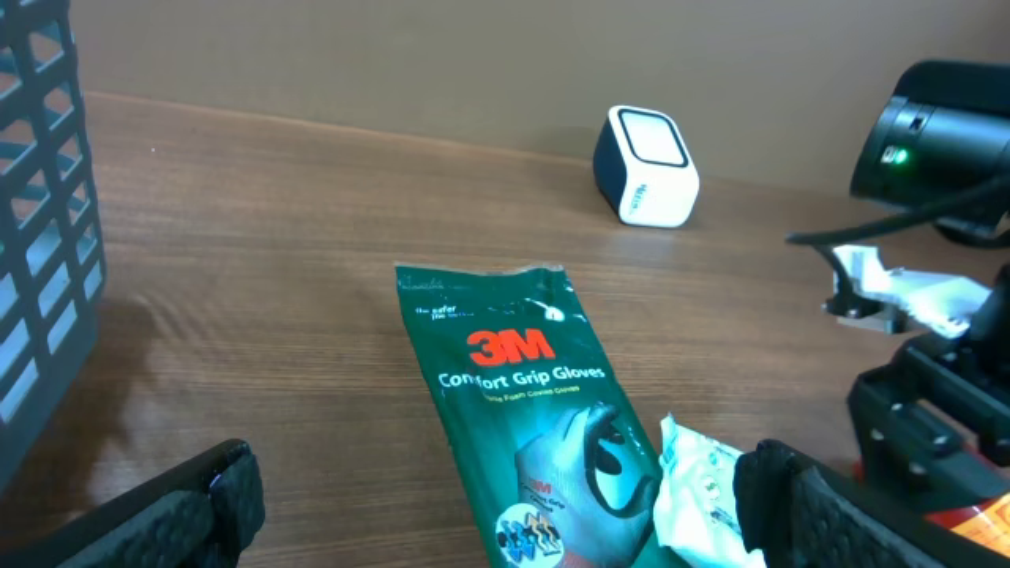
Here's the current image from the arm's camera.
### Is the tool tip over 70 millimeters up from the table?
yes

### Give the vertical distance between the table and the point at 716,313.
It's 0 millimeters up.

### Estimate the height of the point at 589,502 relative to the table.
Its height is 21 millimeters.

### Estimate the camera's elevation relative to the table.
The camera is at 252 millimeters.

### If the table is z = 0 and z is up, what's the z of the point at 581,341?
Its height is 17 millimeters.

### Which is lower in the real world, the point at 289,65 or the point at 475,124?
The point at 475,124 is lower.

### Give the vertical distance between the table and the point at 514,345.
It's 18 millimeters up.

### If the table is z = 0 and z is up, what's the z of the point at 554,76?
It's 93 millimeters up.

